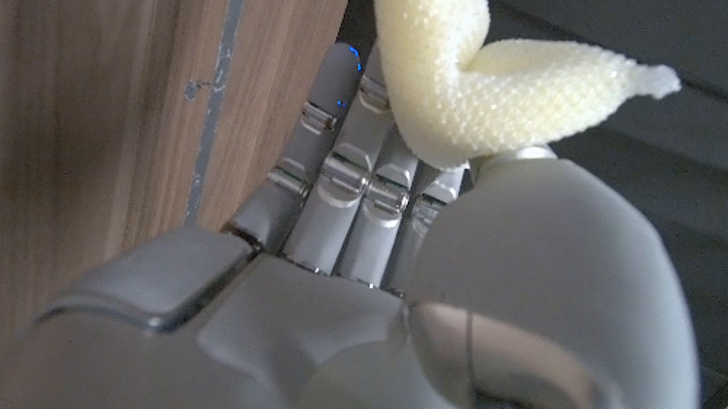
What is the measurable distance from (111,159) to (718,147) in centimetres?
66.6

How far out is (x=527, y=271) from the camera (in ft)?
0.180

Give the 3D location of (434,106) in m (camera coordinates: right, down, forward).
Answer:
(0.016, -0.020, 0.072)

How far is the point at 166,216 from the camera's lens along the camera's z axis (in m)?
0.275

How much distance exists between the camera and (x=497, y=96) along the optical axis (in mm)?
68

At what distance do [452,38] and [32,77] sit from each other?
0.181 meters

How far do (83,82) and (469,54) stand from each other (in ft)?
0.626

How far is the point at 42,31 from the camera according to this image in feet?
0.470

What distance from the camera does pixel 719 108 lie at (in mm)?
401

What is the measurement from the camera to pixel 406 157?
0.353 ft

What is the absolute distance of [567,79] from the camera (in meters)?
0.065

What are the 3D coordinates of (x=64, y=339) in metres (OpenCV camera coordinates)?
(-0.048, 0.020, 0.055)

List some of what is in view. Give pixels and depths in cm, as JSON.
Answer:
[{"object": "sponge", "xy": [468, 70], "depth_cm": 7.4}]

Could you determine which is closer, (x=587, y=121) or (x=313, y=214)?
(x=587, y=121)

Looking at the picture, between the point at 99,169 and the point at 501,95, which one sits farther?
the point at 99,169

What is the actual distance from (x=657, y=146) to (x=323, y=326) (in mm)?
559

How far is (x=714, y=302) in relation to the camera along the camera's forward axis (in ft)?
1.564

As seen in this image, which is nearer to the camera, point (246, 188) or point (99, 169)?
point (99, 169)
